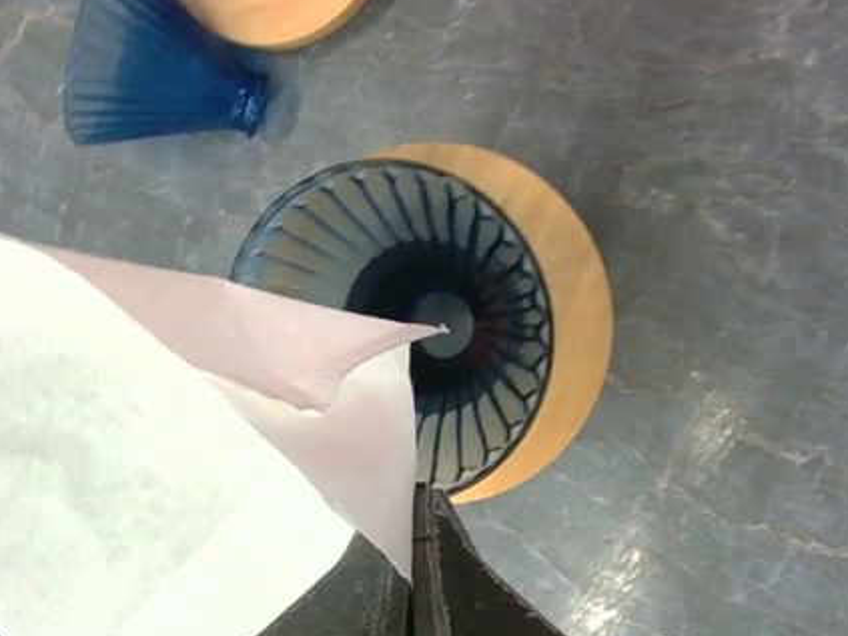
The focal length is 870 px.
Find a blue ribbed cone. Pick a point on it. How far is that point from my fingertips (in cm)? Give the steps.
Where the fingertips would meet: at (411, 505), depth ≈ 14.9 cm
Blue ribbed cone: at (159, 79), depth ≈ 39.8 cm
Ahead = object depth − fingertip depth = 39.8 − 14.9 = 24.9 cm
Right of the fingertips ≈ -12.0 cm
Down from the fingertips ≈ -16.7 cm
Total distance = √(ahead² + right² + down²) = √(24.9² + (-12.0)² + (-16.7)²) = 32.3 cm
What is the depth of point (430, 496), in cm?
13.8
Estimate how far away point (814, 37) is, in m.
0.375
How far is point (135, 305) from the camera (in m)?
0.127
